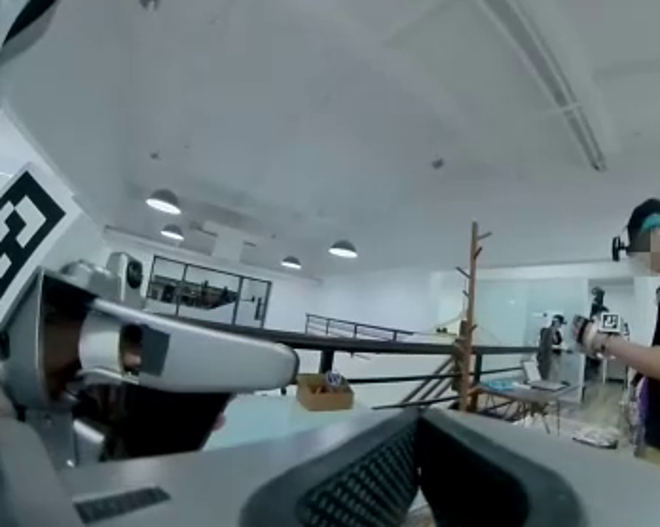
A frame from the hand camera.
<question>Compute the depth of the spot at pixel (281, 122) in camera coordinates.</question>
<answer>about 3.93 metres</answer>
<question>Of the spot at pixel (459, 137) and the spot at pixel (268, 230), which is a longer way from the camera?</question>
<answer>the spot at pixel (268, 230)</answer>
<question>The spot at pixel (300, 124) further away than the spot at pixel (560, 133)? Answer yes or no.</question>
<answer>yes</answer>
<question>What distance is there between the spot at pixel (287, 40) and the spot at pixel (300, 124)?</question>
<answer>about 1.33 metres</answer>
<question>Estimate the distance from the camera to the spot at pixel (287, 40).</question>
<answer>about 2.60 metres</answer>
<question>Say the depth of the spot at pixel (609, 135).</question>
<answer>about 2.02 metres</answer>
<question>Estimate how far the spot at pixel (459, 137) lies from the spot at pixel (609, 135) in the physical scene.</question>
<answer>about 1.88 metres</answer>
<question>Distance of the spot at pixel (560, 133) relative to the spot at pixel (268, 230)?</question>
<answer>about 6.25 metres</answer>
